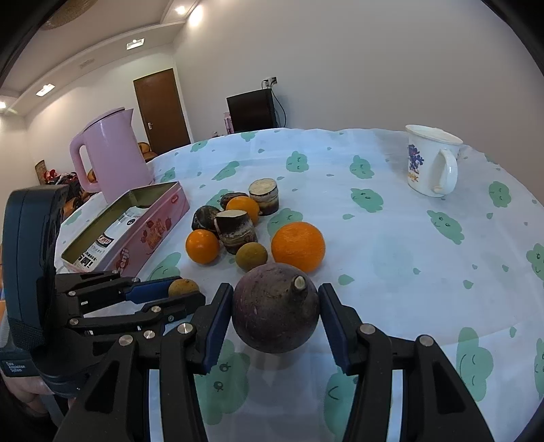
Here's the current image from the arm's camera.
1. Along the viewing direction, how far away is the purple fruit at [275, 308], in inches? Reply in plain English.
In this image, the depth of the purple fruit at [275, 308] is roughly 3.6in.
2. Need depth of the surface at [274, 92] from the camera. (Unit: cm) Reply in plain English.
The surface at [274, 92] appears at a camera distance of 158.7cm.
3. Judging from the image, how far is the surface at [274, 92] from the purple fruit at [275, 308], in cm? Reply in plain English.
The real-world distance between the surface at [274, 92] and the purple fruit at [275, 308] is approximately 199.7cm.
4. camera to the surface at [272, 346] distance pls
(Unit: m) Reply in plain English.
The surface at [272, 346] appears at a camera distance of 0.093m.
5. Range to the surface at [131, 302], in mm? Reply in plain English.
Looking through the camera, the surface at [131, 302] is about 176mm away.
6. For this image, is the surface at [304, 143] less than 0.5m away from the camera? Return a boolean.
true
